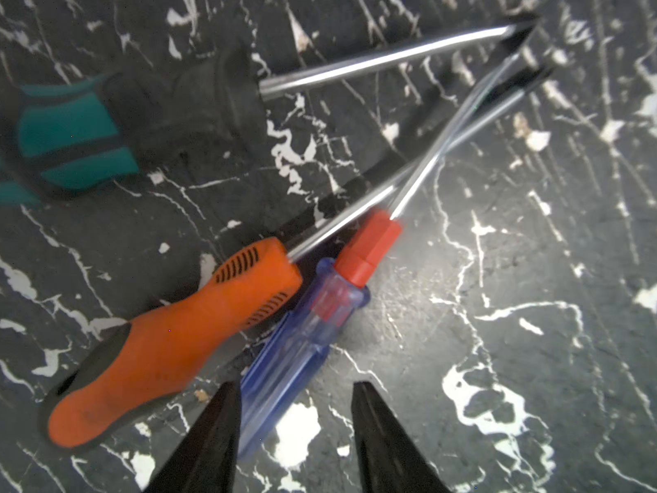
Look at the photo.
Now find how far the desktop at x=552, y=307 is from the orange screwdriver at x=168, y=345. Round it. 14 centimetres
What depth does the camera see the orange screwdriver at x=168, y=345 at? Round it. 8 centimetres
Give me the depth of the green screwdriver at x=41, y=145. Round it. 6 centimetres
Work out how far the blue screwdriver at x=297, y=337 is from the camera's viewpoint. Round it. 9 centimetres
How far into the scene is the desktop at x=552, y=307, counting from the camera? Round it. 12 centimetres
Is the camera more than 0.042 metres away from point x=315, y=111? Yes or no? Yes
